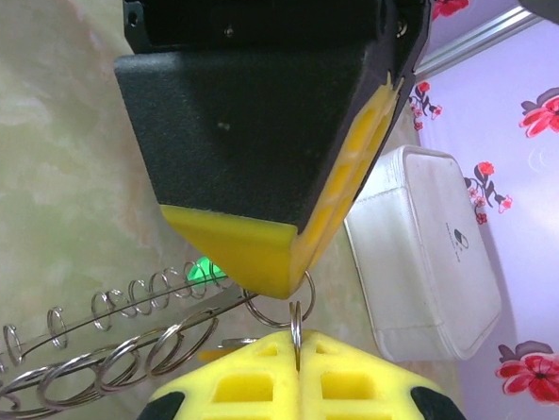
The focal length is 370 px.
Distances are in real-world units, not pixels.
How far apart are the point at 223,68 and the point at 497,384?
68.1cm

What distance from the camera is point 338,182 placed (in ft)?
0.286

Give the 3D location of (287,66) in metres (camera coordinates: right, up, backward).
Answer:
(0.001, 0.026, -0.065)

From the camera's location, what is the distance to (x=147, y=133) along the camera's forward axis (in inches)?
3.28

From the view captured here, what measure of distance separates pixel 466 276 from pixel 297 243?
0.456m

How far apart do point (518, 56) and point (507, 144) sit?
0.586 ft

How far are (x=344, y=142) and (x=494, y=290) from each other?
0.560 m

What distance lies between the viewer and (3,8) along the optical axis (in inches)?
9.51

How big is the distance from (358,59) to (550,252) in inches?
25.76

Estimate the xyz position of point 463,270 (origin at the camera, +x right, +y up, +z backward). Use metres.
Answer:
(0.233, -0.076, -0.458)

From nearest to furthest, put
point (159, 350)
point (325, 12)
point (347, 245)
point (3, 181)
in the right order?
point (325, 12), point (3, 181), point (159, 350), point (347, 245)

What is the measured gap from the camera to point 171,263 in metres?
0.278

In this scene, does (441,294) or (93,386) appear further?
(441,294)

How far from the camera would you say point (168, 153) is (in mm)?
82

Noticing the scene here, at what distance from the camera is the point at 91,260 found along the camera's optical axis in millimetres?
239

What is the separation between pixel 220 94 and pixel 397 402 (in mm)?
64

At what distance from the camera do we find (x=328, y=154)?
66 mm

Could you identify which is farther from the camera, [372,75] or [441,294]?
[441,294]

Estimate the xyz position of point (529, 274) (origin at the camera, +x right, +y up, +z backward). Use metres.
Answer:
(0.401, -0.103, -0.573)

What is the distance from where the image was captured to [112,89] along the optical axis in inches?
11.11

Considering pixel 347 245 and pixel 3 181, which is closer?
pixel 3 181

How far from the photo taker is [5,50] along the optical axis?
235 millimetres

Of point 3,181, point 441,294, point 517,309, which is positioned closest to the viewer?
point 3,181
